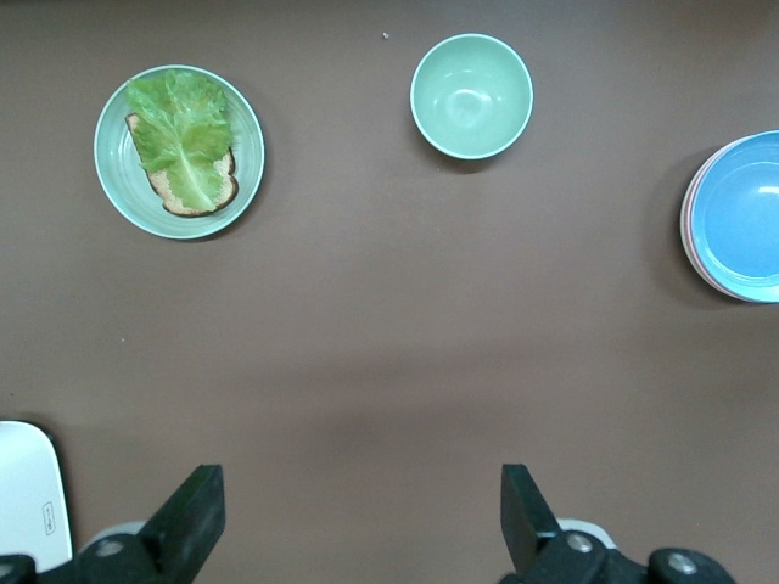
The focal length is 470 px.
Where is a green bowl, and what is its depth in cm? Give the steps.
Location: (471, 85)
Endpoints: (471, 34), (471, 158)
Size in the image = 158 − 34 = 124 px
True size ≈ 13.6 cm
Depth = focal length × true size / size in the image = 470 × 13.6 / 124 = 51.5 cm
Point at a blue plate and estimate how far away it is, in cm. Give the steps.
Location: (734, 225)
Endpoints: (734, 146), (734, 293)
Size in the image = 293 − 146 = 147 px
True size ≈ 17.1 cm
Depth = focal length × true size / size in the image = 470 × 17.1 / 147 = 54.7 cm
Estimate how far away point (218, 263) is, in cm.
58.1
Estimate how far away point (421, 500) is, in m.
0.60
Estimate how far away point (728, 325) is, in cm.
58.6
